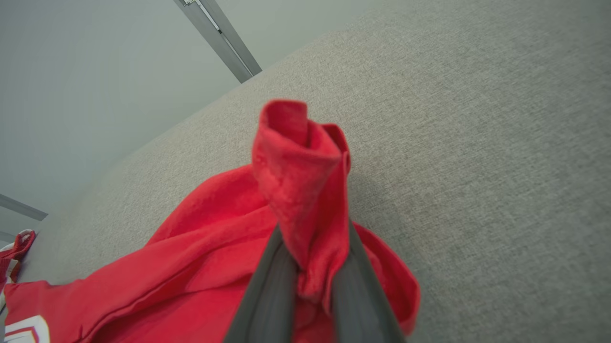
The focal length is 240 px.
<question>Q: distance between the surface at column 539, row 114 and the surface at column 481, row 245 in inches?</question>
<answer>3.4</answer>
<question>For this image, determine the depth of the surface at column 482, row 226. Report lengths in inches.</question>
<answer>4.5</answer>
<question>What's the depth of the surface at column 75, row 255 in this frame in inches?</question>
<answer>10.7</answer>
